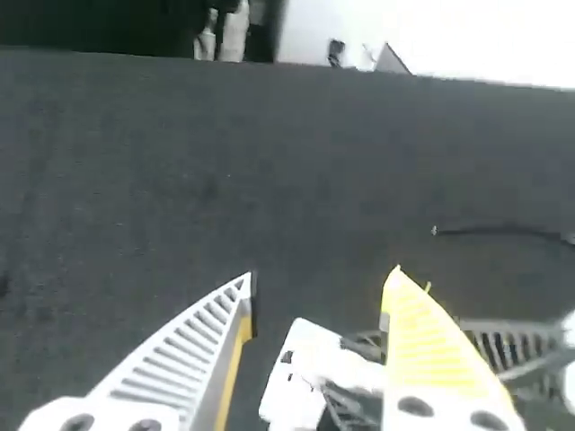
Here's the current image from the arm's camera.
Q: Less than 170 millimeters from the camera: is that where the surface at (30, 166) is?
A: No
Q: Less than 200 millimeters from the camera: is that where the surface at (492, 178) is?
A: No
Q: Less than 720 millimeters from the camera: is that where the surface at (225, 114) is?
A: Yes
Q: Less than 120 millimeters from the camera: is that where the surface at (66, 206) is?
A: No
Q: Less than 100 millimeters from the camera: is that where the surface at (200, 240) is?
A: No
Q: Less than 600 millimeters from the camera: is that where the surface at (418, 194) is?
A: Yes
